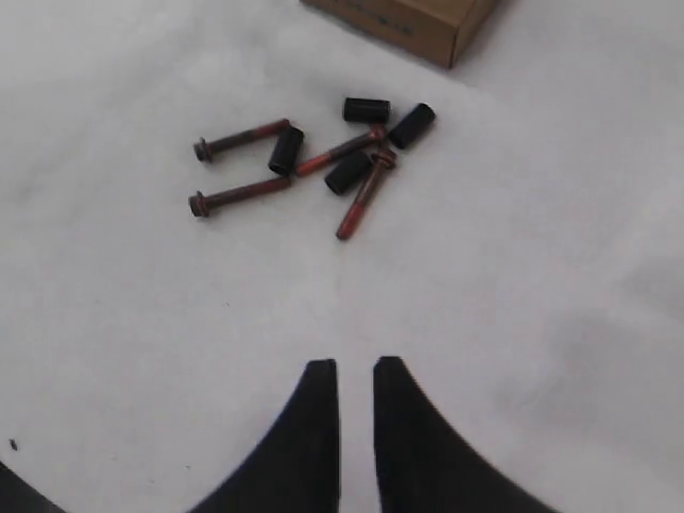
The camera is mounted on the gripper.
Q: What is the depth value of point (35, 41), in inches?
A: 18.4 inches
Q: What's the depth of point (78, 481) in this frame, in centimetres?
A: 34.2 centimetres
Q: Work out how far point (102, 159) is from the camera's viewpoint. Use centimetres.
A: 42.0 centimetres
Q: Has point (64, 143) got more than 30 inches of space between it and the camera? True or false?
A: false
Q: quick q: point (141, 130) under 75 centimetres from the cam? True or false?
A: true
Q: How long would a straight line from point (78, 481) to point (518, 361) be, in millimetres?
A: 295 millimetres
